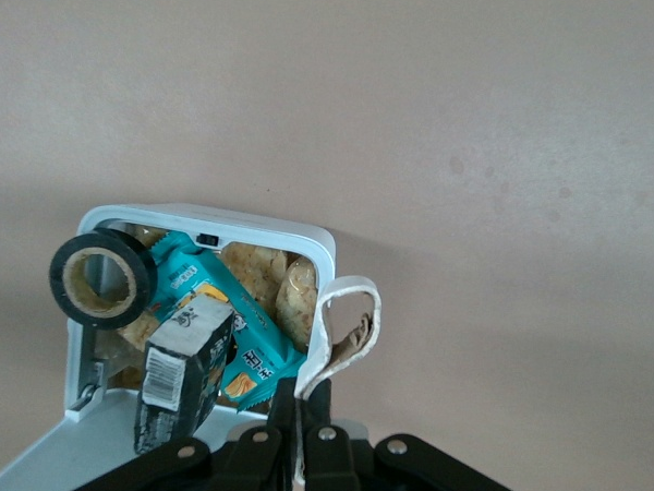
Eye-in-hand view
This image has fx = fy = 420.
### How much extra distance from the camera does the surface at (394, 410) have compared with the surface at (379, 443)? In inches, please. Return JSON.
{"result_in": 10.1}

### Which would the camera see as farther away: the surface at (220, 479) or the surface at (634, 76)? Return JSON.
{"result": "surface at (634, 76)"}

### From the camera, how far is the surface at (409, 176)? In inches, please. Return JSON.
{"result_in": 13.4}

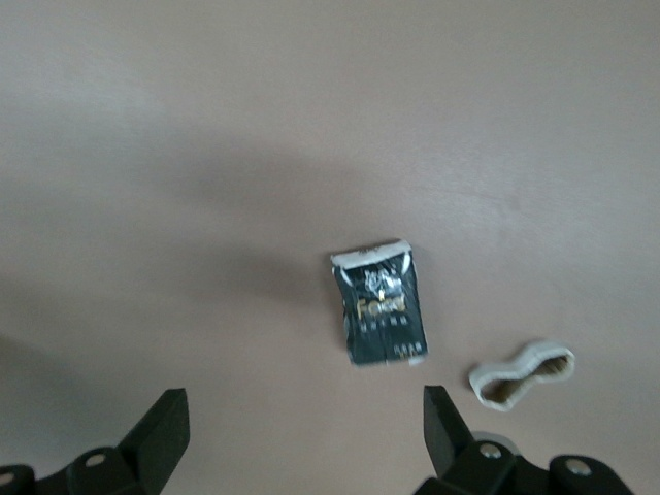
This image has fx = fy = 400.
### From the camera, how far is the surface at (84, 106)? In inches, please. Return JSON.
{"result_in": 10.7}

